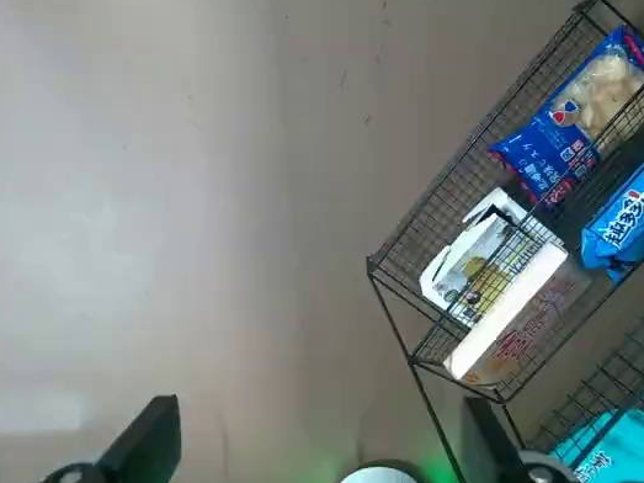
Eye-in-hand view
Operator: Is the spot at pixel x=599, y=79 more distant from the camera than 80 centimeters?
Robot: no
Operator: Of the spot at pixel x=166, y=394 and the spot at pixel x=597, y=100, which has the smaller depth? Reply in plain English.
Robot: The spot at pixel x=597, y=100, I think.
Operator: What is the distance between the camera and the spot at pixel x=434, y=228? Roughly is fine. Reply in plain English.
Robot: Depth: 61 centimeters.
